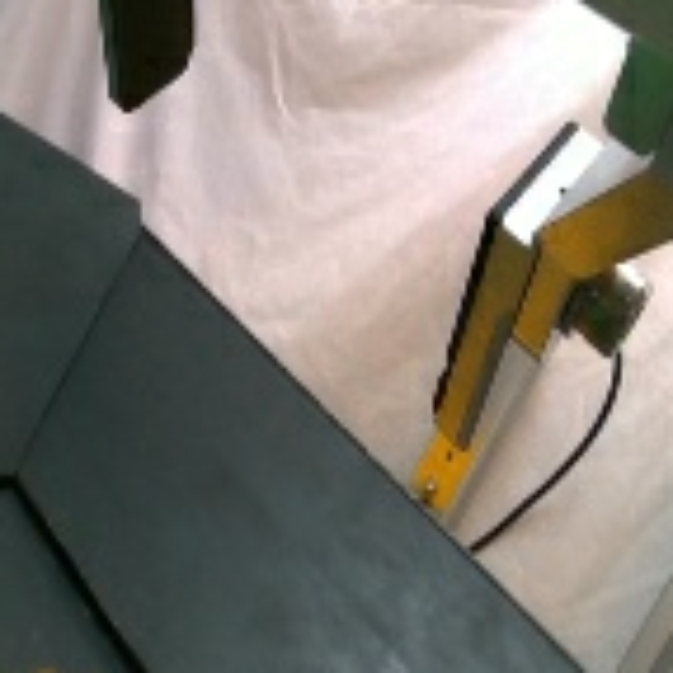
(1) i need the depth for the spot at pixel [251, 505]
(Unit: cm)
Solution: Approximately 50.4 centimetres.
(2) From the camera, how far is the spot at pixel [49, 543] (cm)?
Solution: Approximately 47.9 centimetres.
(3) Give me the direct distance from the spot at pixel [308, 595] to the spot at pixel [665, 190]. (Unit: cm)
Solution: Approximately 40.7 centimetres.
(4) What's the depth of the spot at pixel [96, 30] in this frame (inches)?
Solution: Approximately 33.8 inches.
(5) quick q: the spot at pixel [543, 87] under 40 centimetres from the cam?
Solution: No.
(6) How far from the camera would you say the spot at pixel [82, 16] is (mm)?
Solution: Approximately 872 millimetres.
